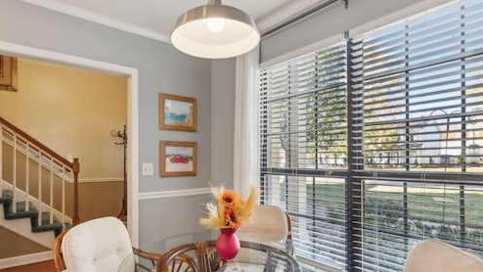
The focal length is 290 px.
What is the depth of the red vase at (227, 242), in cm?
148.2
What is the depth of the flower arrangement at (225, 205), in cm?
144.9
